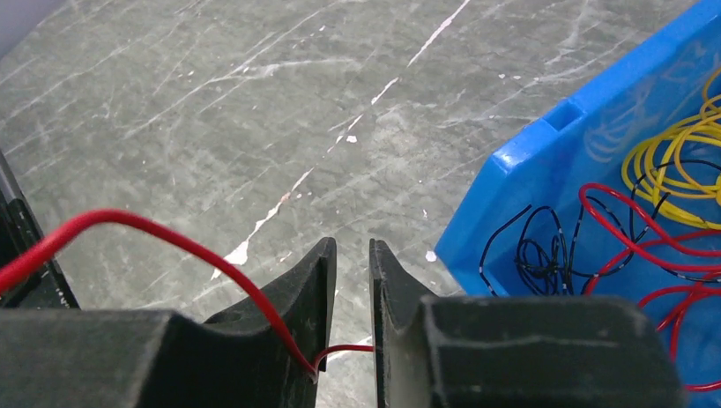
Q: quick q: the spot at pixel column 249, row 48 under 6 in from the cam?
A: No.
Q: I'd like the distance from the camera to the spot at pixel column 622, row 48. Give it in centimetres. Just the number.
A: 25.9
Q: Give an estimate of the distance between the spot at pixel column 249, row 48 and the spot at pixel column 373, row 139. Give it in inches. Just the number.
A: 7.0
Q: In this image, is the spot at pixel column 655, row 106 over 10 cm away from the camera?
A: Yes.
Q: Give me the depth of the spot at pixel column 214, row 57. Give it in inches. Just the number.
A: 15.2
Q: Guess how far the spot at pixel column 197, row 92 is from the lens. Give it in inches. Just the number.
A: 14.8
